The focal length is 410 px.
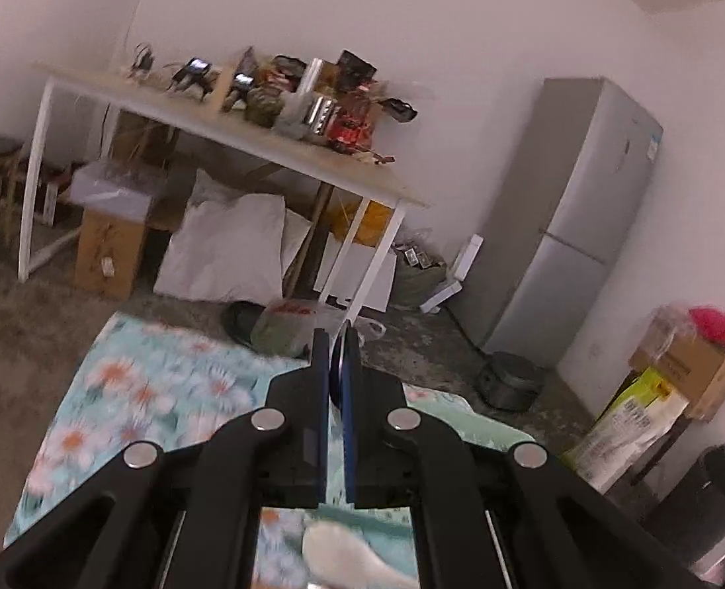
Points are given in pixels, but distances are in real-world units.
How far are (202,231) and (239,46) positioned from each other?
1249mm

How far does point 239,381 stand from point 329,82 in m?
1.726

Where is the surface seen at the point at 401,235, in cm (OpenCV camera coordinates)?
(23.3, -34.2, 237.1)

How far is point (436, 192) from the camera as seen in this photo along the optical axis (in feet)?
7.779

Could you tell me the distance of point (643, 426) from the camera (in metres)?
1.252

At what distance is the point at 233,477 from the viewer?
2.51 inches

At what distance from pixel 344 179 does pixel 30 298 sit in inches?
43.08

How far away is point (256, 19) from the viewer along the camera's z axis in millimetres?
1839

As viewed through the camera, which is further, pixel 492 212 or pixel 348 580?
pixel 492 212

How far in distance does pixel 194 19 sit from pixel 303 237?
1.498 meters

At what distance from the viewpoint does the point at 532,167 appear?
83.77 inches

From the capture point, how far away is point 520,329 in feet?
7.094

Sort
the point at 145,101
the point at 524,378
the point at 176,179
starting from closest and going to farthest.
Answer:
the point at 145,101 < the point at 176,179 < the point at 524,378

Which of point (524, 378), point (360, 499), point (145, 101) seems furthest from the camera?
point (524, 378)

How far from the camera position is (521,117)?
2.253 metres

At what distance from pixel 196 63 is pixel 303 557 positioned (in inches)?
62.67

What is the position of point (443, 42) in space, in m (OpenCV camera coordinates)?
(0.500, -1.443, 2.011)

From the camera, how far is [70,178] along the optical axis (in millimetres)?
1448

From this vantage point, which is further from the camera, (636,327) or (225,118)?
(636,327)

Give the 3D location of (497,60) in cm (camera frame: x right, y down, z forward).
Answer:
(85.1, -138.7, 208.3)

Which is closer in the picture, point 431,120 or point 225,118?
point 225,118

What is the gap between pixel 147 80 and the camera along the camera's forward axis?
1.290 meters

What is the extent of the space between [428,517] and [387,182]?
1132 mm
